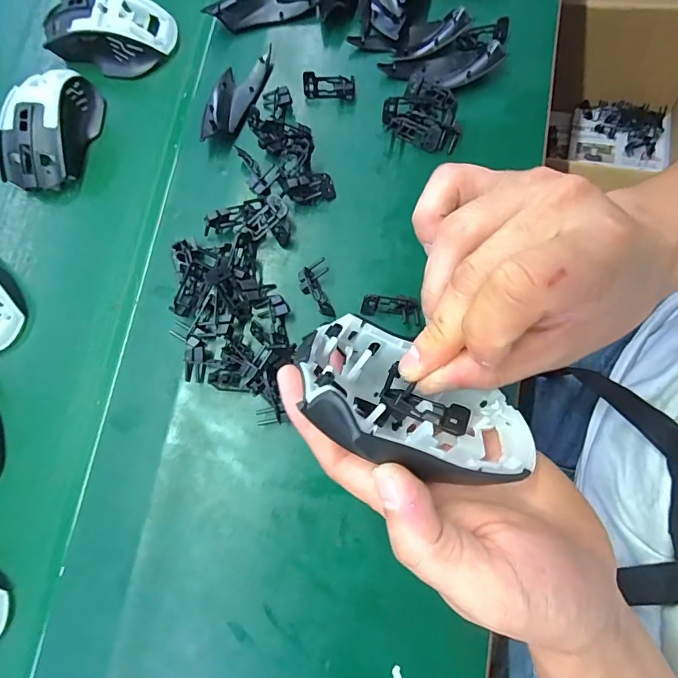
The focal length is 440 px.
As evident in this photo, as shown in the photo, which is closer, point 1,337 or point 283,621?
point 283,621

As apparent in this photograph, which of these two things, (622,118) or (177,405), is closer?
(177,405)

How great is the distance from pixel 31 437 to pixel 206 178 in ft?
0.798

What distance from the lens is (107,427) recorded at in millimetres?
327

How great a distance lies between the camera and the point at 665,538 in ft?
0.975

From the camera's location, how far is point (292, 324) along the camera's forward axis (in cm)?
34.8

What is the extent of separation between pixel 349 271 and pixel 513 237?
18.0 cm

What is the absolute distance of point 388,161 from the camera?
364 millimetres

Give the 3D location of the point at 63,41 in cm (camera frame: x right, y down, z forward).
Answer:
(-23.1, -25.0, 37.0)

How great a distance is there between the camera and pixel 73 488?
32.5 centimetres

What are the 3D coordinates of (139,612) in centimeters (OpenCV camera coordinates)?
(-13.8, 19.0, 30.5)

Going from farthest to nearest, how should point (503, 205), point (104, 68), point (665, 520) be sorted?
point (104, 68), point (665, 520), point (503, 205)

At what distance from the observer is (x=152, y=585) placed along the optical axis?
308 mm

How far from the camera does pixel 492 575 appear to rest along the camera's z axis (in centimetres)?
16.2

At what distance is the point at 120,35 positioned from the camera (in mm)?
366

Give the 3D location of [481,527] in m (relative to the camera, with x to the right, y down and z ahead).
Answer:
(0.058, 0.078, 0.181)

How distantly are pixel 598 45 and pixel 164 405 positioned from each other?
961 mm

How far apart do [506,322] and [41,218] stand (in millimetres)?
389

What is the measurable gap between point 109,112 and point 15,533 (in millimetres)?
350

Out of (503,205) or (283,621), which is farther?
(283,621)

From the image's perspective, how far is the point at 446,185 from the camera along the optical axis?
0.201 meters

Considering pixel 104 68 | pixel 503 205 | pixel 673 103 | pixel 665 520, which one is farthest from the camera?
pixel 673 103

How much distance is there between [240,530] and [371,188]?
11.00 inches
